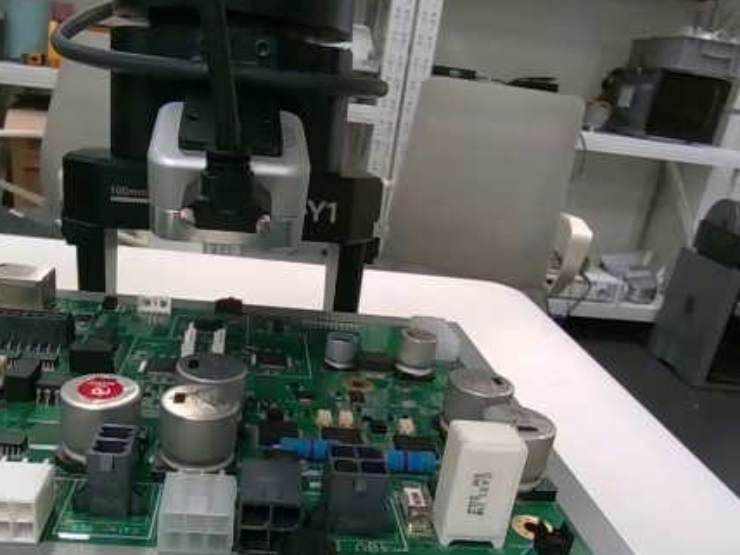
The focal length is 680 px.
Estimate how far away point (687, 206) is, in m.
2.762
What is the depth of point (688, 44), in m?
2.372
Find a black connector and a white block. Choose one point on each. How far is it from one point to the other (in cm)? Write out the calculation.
Black connector: at (277, 497), depth ≈ 13.5 cm
White block: at (478, 476), depth ≈ 13.1 cm
Gap in the image plane ≈ 3.9 cm
Depth gap = 13.5 − 13.1 = 0.4 cm
Straight-line distance = √(gap in the image plane² + depth gap²) = √(3.9² + 0.4²) = 3.9 cm
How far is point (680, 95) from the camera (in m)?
2.468
